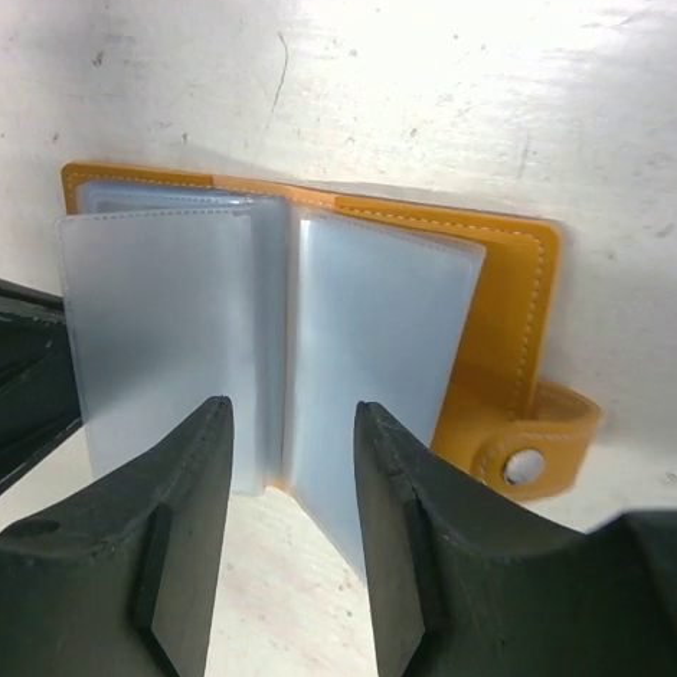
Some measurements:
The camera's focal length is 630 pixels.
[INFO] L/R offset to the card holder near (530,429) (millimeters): 52 to the right
